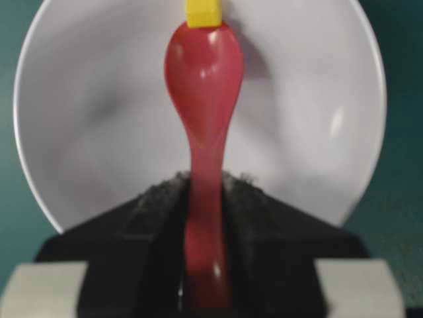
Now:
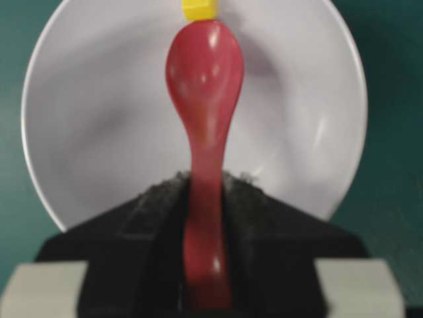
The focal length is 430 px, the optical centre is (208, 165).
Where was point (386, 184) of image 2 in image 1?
[396, 180]
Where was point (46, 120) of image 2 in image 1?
[40, 114]
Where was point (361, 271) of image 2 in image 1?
on the gripper
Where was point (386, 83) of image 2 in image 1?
[401, 73]
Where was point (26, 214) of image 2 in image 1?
[22, 204]
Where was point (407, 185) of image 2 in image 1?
[418, 181]
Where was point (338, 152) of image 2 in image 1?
[351, 154]
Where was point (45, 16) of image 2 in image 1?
out of view
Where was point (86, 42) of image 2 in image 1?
[82, 27]
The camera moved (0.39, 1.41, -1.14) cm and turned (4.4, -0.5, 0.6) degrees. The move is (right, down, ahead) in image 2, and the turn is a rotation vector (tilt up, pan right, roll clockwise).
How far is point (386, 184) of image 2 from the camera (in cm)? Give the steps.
Match in image 1: (396, 180)
Lens distortion: small
With the camera's turn undone = (396, 180) rotated by (-4.4, 0.5, -0.6) degrees = (402, 211)
Shift in y = 211 - 184 = 27 px
Pixels from centre = 211 - 165 = 46 px
Depth = (focal length · move down - pixels from centre · move ahead) / shift = (430 · 1.41 - 46 · (-1.14)) / 27 = (606.3 - (-52.44)) / 27 = 658.74 / 27 = 24.4 cm
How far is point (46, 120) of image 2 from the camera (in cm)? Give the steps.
Match in image 1: (40, 114)
Lens distortion: small
With the camera's turn undone = (40, 114) rotated by (-4.4, 0.5, -0.6) degrees = (45, 149)
Shift in y = 149 - 120 = 29 px
Pixels from centre = 149 - 165 = -16 px
Depth = (focal length · move down - pixels from centre · move ahead) / shift = (430 · 1.41 - (-16) · (-1.14)) / 29 = (606.3 - 18.24) / 29 = 588.06 / 29 = 20.3 cm
